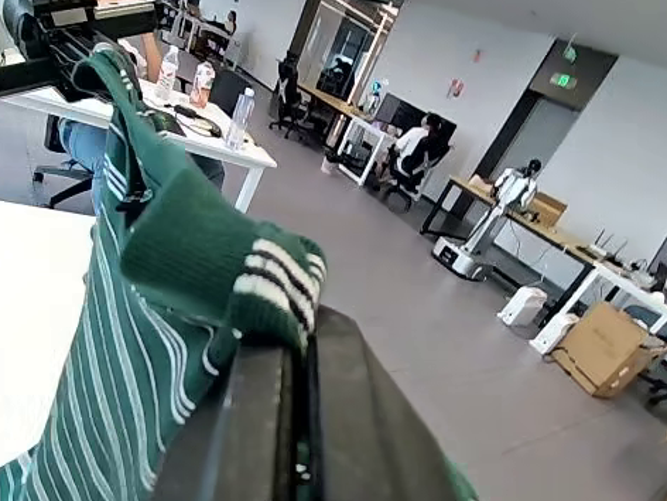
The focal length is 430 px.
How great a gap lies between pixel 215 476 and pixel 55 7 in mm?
326

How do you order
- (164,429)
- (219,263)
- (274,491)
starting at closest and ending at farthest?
(274,491)
(219,263)
(164,429)

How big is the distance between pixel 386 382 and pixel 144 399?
0.298ft

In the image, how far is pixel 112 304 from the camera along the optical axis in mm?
150

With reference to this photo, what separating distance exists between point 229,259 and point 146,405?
75 millimetres

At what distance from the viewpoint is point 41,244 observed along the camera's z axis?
622 millimetres

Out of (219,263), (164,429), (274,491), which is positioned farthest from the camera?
(164,429)

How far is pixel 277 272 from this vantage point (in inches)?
3.09

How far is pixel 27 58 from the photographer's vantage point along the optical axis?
0.926 feet

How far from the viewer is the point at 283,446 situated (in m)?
0.065

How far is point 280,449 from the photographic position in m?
0.064

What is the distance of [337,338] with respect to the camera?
7.4 cm

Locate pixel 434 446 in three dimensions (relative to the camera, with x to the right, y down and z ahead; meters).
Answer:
(0.016, 0.031, 0.067)

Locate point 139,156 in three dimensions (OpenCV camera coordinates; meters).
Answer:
(-0.059, -0.028, 0.129)

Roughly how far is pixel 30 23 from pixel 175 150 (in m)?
0.247

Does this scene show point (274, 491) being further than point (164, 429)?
No

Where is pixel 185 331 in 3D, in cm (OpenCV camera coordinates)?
(-3.7, 2.0, 10.6)

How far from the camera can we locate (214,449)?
0.209ft

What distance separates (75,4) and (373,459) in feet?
1.110

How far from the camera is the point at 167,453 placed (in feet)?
0.223

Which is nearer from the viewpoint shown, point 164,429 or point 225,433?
point 225,433
